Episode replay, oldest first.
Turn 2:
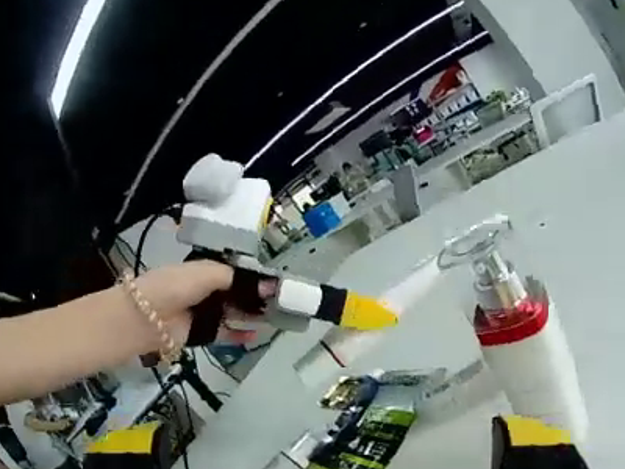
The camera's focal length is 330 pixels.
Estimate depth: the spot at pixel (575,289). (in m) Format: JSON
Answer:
{"value_m": 0.26}
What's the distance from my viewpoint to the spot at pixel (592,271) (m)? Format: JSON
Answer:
{"value_m": 0.26}
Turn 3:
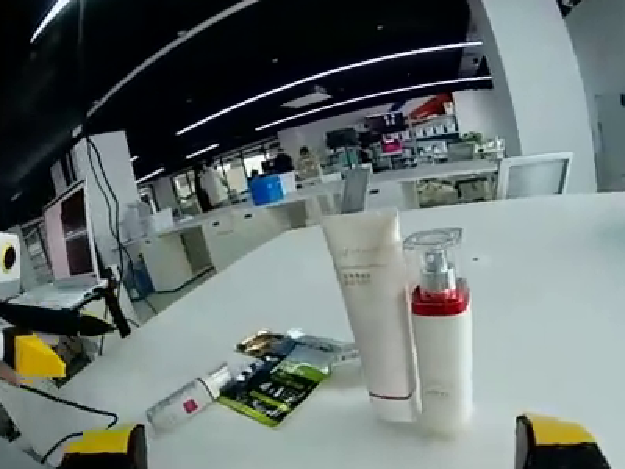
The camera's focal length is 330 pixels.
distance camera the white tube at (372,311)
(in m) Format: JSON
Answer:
{"value_m": 0.23}
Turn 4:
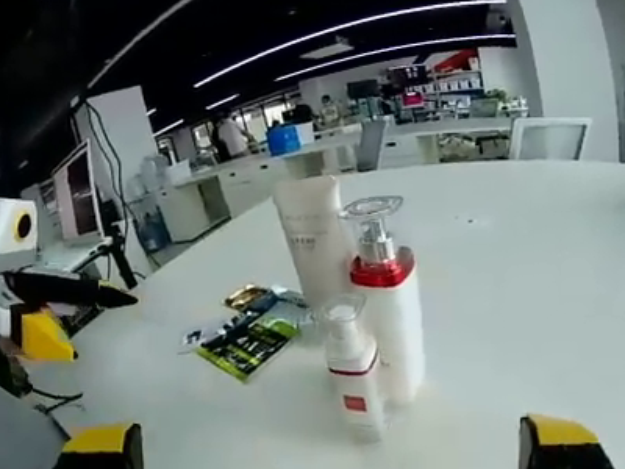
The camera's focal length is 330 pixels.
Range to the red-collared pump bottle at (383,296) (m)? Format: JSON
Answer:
{"value_m": 0.20}
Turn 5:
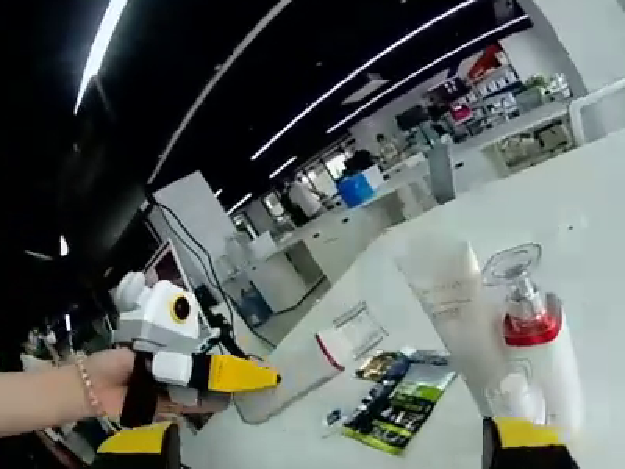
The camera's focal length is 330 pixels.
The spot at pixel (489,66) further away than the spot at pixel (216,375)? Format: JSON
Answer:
{"value": true}
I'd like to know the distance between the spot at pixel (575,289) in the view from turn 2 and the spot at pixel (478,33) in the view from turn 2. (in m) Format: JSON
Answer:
{"value_m": 6.15}
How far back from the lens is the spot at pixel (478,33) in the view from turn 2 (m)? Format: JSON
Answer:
{"value_m": 4.46}
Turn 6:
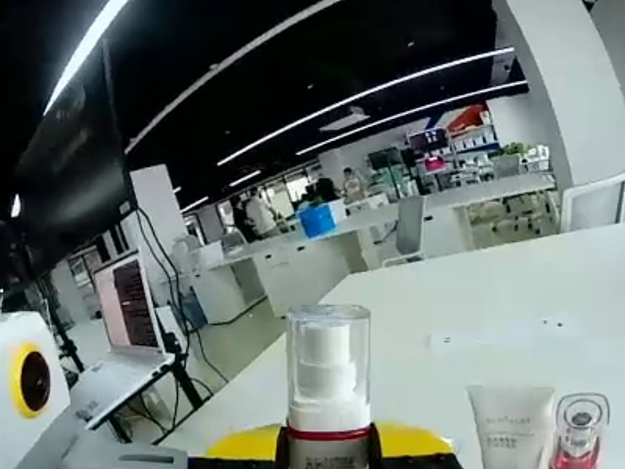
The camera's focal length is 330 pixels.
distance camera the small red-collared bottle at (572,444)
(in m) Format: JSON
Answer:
{"value_m": 0.13}
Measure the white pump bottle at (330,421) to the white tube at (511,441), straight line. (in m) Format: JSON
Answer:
{"value_m": 0.16}
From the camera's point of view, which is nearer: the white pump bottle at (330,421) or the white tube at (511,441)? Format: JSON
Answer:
{"value": "white pump bottle"}
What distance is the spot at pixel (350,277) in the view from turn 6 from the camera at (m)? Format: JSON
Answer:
{"value_m": 1.26}
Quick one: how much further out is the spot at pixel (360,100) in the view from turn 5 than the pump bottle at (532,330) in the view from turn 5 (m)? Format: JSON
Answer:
{"value_m": 5.23}
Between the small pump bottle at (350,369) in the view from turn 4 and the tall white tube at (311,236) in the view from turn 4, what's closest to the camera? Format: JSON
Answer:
{"value": "small pump bottle"}
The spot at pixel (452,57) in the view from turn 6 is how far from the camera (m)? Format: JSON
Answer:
{"value_m": 3.89}
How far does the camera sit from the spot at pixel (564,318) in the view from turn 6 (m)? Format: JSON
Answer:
{"value_m": 0.46}
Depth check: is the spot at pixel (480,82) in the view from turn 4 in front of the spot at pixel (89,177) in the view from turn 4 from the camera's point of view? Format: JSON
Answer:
{"value": false}
